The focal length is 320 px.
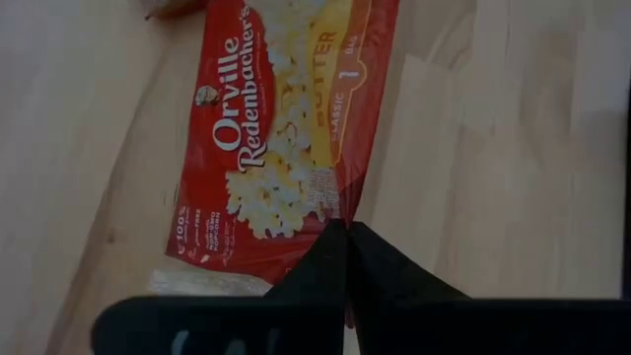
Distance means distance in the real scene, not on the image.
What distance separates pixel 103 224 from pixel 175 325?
0.15m

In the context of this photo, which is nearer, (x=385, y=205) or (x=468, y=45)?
(x=385, y=205)

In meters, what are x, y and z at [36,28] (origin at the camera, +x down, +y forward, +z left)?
(-0.076, 0.157, 0.139)

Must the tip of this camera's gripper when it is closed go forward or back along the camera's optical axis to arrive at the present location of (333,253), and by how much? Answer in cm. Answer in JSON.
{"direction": "back", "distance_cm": 3.2}

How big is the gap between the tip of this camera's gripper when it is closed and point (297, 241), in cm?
2.1

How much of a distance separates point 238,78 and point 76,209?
98 mm

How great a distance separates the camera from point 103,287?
0.15 metres

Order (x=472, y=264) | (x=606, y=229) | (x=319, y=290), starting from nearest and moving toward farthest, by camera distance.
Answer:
1. (x=319, y=290)
2. (x=472, y=264)
3. (x=606, y=229)

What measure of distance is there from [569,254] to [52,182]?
31.2 centimetres

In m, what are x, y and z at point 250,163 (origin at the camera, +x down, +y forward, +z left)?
(-0.008, 0.136, 0.028)

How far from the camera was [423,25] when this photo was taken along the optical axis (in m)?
0.22

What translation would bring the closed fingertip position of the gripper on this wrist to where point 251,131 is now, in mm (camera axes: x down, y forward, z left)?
(-40, 29, 39)

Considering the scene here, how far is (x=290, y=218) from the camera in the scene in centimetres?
12.5

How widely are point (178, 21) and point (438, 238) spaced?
19.6 cm

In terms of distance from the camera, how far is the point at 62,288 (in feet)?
0.47

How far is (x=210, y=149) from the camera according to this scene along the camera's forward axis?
14.1cm

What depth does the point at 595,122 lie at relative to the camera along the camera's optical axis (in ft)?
0.80

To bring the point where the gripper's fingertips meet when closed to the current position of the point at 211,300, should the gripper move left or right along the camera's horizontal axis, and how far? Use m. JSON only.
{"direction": "left", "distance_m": 0.022}

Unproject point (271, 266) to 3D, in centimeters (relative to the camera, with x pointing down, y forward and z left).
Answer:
(3.3, 12.3, 1.8)

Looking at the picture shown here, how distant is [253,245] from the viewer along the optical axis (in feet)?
0.42

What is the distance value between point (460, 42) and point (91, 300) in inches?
10.52

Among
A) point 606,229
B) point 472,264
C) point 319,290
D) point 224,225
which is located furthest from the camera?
point 606,229

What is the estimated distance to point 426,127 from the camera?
0.20 meters

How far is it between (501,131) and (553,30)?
0.11 m

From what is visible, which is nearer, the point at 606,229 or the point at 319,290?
the point at 319,290

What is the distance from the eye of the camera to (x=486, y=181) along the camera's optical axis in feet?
0.69

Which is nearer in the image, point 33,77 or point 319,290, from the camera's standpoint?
point 319,290
